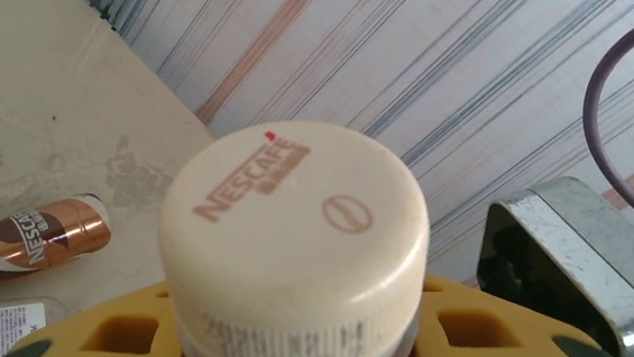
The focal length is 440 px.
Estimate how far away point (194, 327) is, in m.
0.053
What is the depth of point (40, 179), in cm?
46.7
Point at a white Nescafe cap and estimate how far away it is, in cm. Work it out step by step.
Location: (295, 225)
Endpoints: (161, 254), (425, 254)
Apparent span = 425 - 161 = 264 px
True span ≈ 3.3 cm
Distance from the camera = focal length × true span / apparent span = 440 × 3.3 / 264 = 5.5 cm
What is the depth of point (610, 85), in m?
0.569
